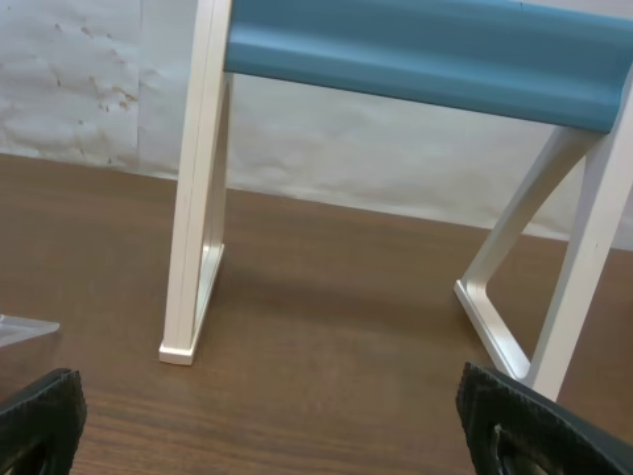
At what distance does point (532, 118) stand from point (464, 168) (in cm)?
33.8

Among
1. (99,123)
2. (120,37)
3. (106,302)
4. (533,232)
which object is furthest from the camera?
(533,232)

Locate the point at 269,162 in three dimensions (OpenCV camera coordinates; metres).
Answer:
(-0.068, -0.107, 0.620)

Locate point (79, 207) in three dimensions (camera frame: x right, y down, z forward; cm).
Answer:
(-28.7, -3.6, 49.7)

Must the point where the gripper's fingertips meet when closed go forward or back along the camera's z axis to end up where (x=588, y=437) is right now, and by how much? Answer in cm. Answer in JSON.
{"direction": "back", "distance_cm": 2.9}

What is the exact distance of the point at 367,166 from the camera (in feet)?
2.065

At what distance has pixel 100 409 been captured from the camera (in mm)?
277

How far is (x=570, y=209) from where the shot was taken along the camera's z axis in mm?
673

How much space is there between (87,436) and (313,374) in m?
0.168

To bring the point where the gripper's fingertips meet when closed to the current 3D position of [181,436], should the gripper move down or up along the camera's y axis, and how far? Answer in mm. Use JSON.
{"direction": "down", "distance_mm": 99}

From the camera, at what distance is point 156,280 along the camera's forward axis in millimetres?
408

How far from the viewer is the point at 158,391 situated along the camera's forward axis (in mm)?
300

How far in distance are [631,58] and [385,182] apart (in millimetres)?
358

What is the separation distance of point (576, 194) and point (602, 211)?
394 mm

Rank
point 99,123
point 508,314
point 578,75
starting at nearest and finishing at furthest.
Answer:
point 578,75 < point 508,314 < point 99,123

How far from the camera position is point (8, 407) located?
2.80 inches

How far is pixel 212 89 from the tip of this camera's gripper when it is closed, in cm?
22.6

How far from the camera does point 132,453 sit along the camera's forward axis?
0.257 metres

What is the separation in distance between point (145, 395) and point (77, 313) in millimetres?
109

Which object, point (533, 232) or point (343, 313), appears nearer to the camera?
point (343, 313)

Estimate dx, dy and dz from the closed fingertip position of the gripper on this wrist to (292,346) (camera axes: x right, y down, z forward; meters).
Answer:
(-0.012, 0.062, 0.272)

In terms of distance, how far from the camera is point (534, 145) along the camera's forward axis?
628 mm

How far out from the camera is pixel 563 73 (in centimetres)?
30.1

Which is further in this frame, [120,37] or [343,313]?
[120,37]

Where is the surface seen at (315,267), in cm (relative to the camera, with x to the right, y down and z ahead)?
(-0.2, 3.3, 48.8)

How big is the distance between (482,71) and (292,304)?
252 millimetres

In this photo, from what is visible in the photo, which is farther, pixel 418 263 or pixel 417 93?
pixel 418 263
